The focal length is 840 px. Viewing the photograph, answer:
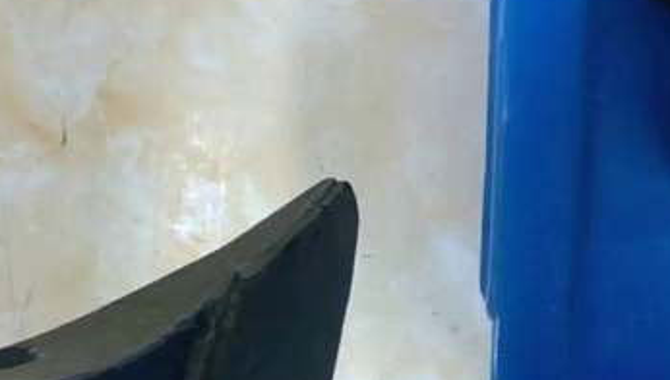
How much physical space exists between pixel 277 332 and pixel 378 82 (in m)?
0.108

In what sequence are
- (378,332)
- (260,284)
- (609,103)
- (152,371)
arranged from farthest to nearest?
(378,332), (609,103), (260,284), (152,371)

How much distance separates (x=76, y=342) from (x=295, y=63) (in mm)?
136

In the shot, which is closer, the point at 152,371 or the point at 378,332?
the point at 152,371

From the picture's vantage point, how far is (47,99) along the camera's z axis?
0.232 metres

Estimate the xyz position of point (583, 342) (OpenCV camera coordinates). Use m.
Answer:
(0.062, 0.039, 0.207)

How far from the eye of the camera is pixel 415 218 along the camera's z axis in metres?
0.215

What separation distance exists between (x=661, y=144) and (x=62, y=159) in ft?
0.495

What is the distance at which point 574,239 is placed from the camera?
0.128 meters

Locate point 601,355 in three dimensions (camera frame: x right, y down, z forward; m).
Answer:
(0.066, 0.042, 0.206)

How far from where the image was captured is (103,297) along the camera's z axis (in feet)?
0.774

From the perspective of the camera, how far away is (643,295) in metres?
0.202

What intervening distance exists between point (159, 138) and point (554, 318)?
128mm

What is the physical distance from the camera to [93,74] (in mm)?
229

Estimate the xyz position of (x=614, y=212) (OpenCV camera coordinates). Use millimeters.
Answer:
(69, 6, 201)

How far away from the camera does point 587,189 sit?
0.202 m

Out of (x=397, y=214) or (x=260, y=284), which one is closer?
(x=260, y=284)

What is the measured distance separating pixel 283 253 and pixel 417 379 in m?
0.115

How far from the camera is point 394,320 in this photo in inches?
8.65

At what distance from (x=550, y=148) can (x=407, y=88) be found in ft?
0.291

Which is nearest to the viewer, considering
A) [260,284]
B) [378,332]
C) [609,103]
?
[260,284]

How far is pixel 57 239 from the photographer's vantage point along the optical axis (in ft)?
0.776

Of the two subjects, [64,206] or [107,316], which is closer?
[107,316]
